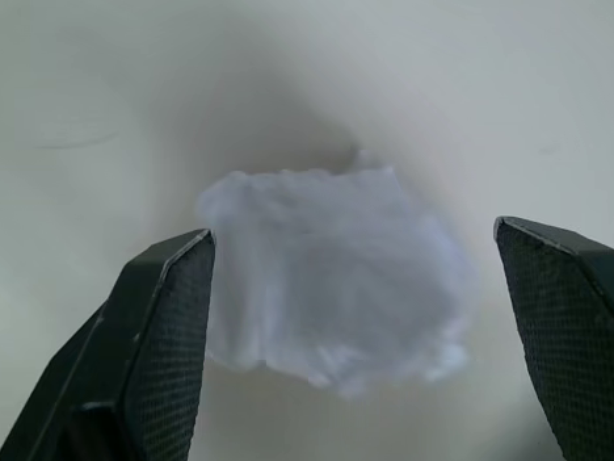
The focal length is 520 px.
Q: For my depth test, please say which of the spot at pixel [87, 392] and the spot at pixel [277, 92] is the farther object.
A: The spot at pixel [277, 92] is more distant.
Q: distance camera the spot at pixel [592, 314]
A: Roughly 6.9cm from the viewpoint.
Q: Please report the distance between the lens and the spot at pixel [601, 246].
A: Approximately 7.7cm.
